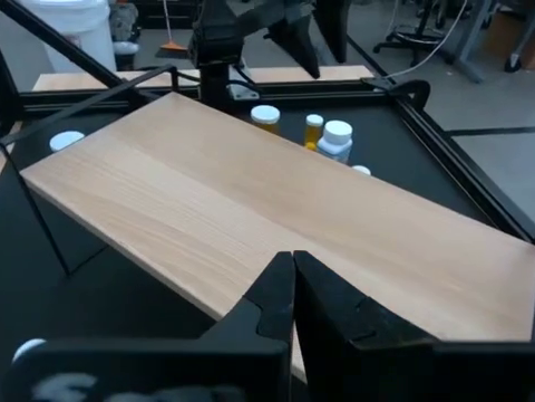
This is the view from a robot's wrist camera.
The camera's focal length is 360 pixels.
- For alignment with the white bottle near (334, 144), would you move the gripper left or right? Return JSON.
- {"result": "right"}
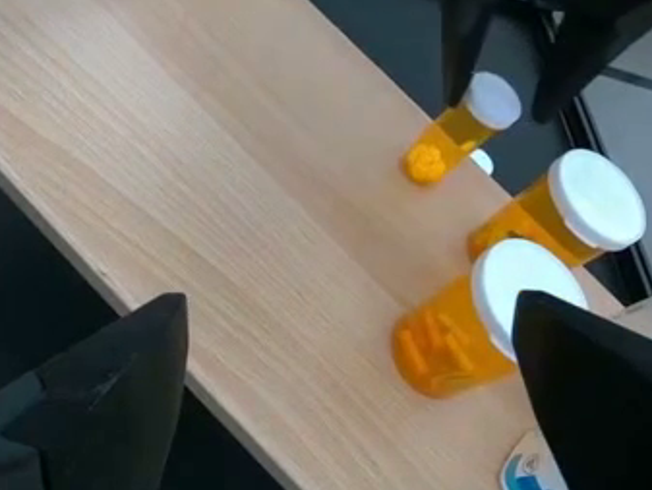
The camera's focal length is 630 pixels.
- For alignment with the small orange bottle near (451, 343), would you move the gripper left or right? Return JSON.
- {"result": "right"}
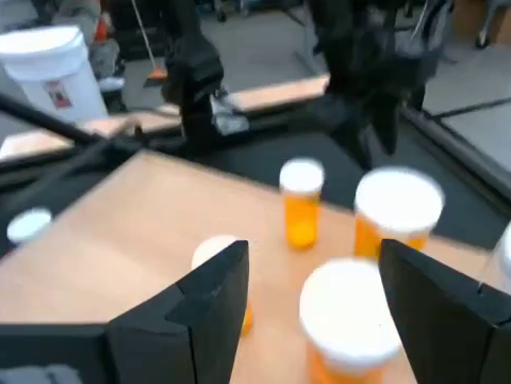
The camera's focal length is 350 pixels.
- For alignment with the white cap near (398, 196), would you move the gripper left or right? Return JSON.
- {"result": "right"}
